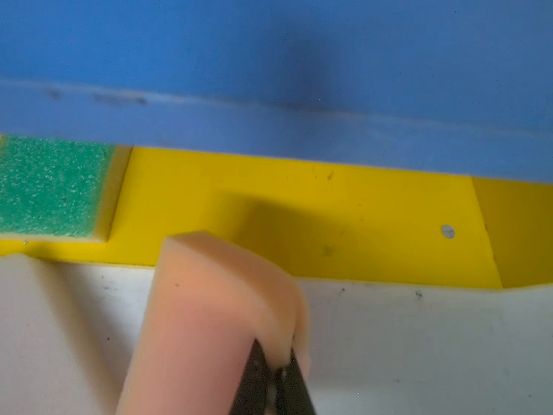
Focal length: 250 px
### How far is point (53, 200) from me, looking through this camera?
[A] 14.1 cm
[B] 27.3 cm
[A]

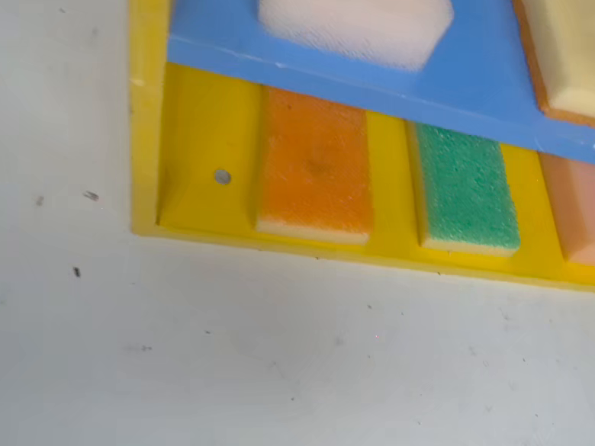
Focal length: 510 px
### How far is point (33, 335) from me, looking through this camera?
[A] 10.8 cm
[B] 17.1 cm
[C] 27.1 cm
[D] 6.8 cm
[C]

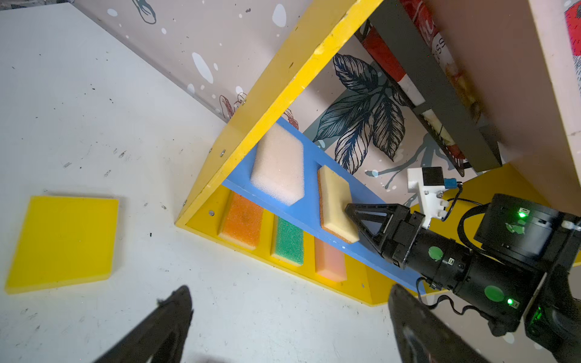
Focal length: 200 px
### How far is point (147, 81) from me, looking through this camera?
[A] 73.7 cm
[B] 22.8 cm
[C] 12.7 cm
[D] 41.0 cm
[D]

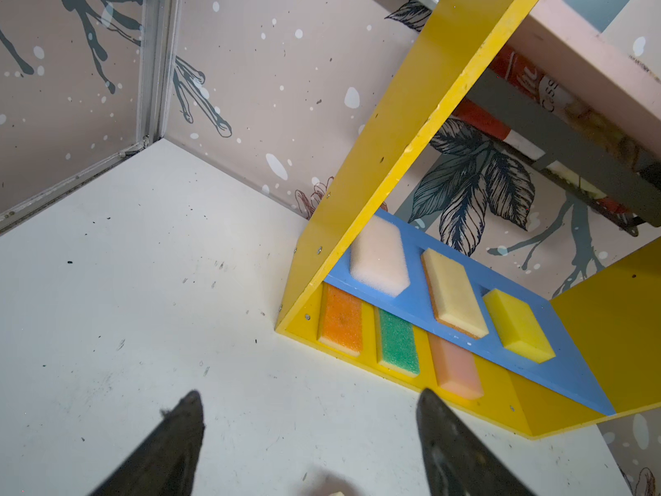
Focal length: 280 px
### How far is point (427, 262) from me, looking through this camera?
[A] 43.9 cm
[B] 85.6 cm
[A]

